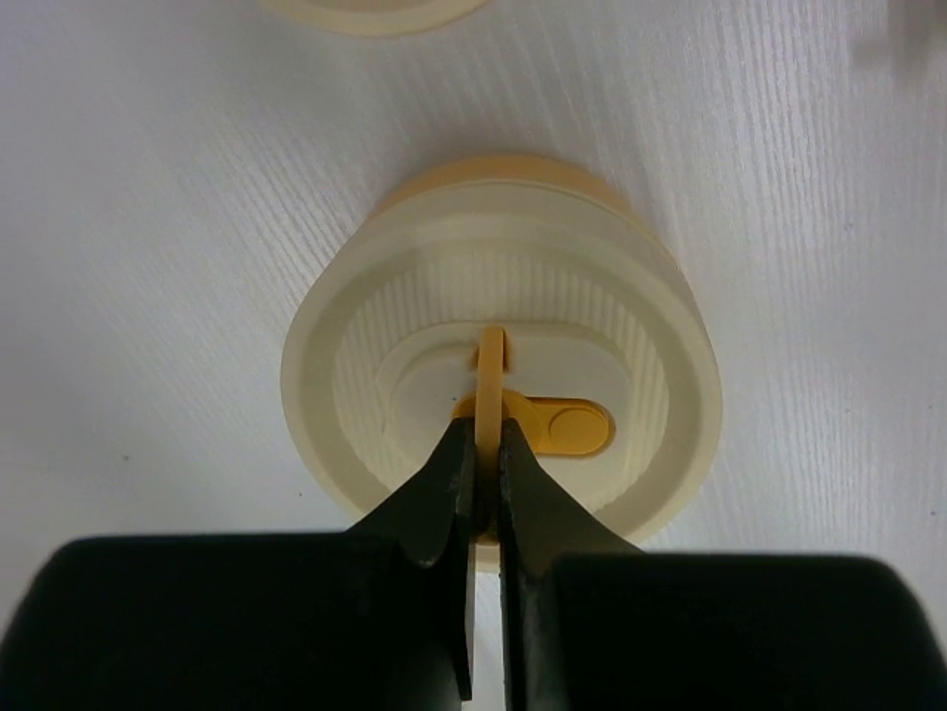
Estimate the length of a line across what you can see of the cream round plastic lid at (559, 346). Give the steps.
Physical span ≈ 10.3 cm
Edges: (293, 323), (713, 360)
Apparent span = sqrt((713 - 293)^2 + (360 - 323)^2) = 422 px
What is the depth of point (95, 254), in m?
0.205
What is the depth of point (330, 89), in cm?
17.2
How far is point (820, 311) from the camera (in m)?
0.203
